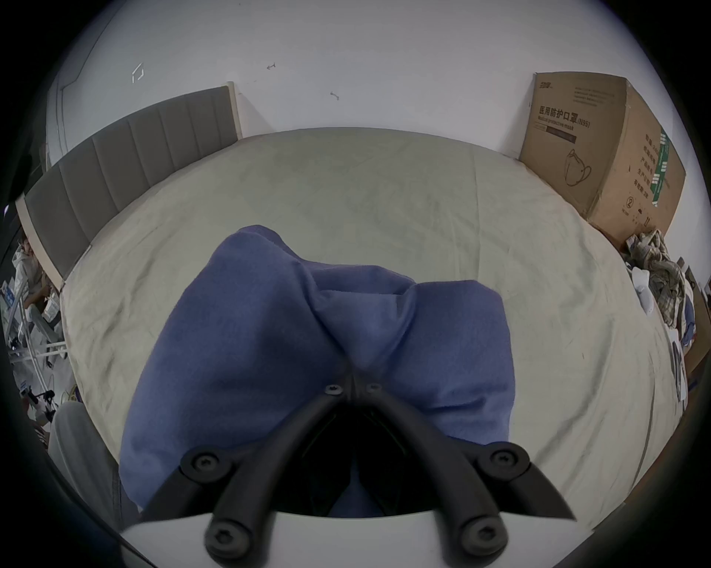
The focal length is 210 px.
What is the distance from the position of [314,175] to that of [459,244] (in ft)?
0.966

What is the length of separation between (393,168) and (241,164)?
1.372 ft

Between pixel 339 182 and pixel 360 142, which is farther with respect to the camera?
pixel 360 142

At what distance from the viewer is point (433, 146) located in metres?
0.649

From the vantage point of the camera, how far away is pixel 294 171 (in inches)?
15.37

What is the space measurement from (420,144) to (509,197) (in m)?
0.443

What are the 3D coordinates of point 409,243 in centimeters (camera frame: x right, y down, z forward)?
(6.0, -4.5, 22.6)

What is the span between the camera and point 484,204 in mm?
316

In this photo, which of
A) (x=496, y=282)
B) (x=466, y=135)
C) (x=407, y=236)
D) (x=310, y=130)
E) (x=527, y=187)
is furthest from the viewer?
(x=310, y=130)

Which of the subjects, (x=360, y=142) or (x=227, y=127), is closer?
(x=360, y=142)

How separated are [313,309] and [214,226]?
240 mm

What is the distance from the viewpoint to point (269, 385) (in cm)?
10.7

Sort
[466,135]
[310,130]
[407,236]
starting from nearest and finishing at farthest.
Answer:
1. [407,236]
2. [466,135]
3. [310,130]

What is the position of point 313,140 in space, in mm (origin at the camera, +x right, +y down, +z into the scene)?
(-152, -526, 641)

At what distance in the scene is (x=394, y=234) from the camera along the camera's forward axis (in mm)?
236

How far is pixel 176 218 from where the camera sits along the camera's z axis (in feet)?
0.932

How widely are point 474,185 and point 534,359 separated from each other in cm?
39.1

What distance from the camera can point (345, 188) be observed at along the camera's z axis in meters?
0.321

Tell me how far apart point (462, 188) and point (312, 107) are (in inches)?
36.48

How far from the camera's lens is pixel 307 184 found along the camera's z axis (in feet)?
1.095

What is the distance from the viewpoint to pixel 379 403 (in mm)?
75

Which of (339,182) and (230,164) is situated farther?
(230,164)

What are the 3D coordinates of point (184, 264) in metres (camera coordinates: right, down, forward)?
(-0.210, -0.025, 0.203)
